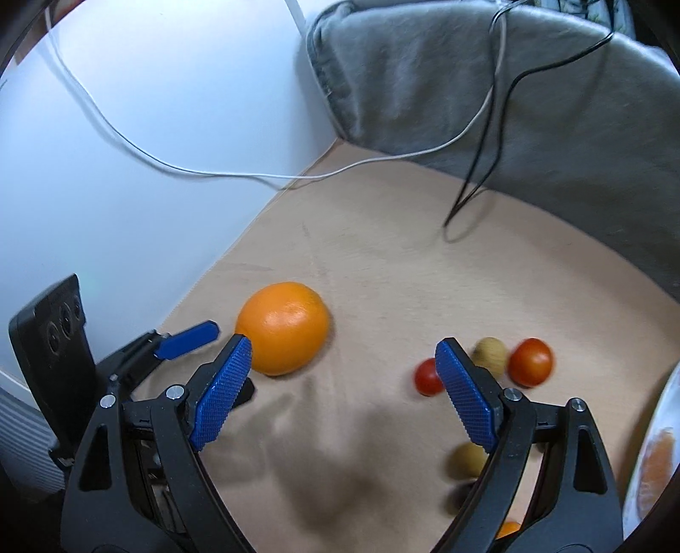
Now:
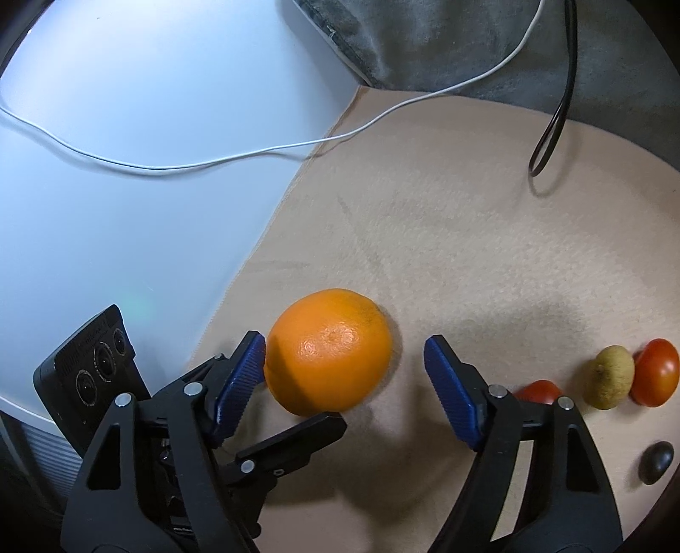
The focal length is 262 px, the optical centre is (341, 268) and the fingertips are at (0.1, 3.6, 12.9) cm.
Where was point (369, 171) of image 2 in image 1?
[330, 208]
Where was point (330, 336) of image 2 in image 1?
[290, 310]
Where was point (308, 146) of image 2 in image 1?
[286, 179]
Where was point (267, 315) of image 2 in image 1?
[233, 303]
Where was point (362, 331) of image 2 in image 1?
[312, 312]
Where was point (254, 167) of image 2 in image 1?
[241, 186]
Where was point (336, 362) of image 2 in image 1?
[290, 331]
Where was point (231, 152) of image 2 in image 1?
[227, 168]
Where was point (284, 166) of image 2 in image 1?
[264, 191]
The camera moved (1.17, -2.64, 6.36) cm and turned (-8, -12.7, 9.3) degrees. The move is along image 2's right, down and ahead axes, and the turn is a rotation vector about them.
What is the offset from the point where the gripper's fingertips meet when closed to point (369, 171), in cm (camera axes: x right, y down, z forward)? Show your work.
In image 1: (330, 208)
Lens distortion: small
Corrected for the turn = (330, 208) rotated by (8, 12.7, -9.3) degrees = (376, 165)
Shift in x = 376 - 369 = 7 px, too small to triangulate
Depth ≈ 20.8 cm
Right of the camera ≈ 2.4 cm
Down from the camera ≈ -8.1 cm
Offset = (right, down, depth) - fingertips = (2.4, -8.1, 20.8) - (0.1, 3.6, 12.9) = (2.3, -11.7, 7.9) cm
Would closing now pinch that exact spot? no
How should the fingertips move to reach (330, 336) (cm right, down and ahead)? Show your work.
In image 1: (290, 310)
Lens distortion: small
Corrected for the turn = (290, 310) rotated by (8, 12.7, -9.3) degrees = (353, 276)
Shift in y = 276 - 336 = -60 px
Pixels from centre = 276 - 268 = 8 px
Depth = (focal length × move down - pixels from centre × move ahead) / shift = (262 × (-2.64) - 8 × 6.36) / (-60) = (-691.68 - 50.88) / (-60) = -742.56 / (-60) = 12.4 cm
Right of the camera = (x - centre x) × depth / focal length = (330 - 341) × 12.4 / 262 = -0.5 cm
Down from the camera = (y - centre y) × depth / focal length = (336 - 268) × 12.4 / 262 = 3.2 cm
Offset = (right, down, depth) - fingertips = (-0.5, 3.2, 12.4) - (0.1, 3.6, 12.9) = (-0.6, -0.4, -0.5) cm
Would closing now pinch that exact spot? yes
